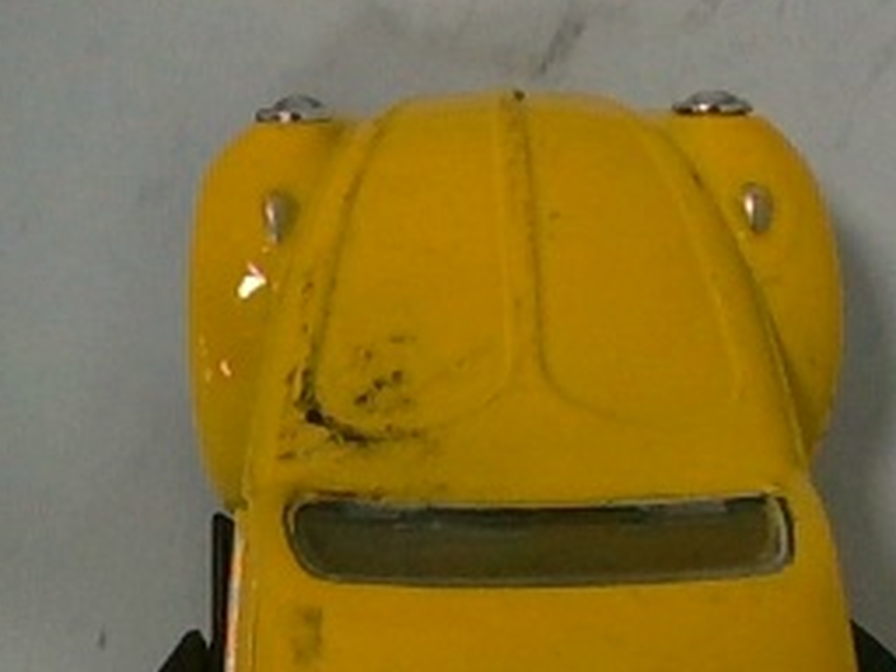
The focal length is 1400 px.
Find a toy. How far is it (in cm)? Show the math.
Position in the image: (530, 379)
Edges: (220, 669), (849, 626)
Span in the image = √((849 − 220)² + (669 − 626)²) = 630 px
True span ≈ 3.8 cm
Depth = focal length × true span ÷ span in the image = 1400 × 3.8 ÷ 630 = 8.4 cm
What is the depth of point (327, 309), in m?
0.092
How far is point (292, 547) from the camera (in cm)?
8.4
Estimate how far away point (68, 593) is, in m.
0.116
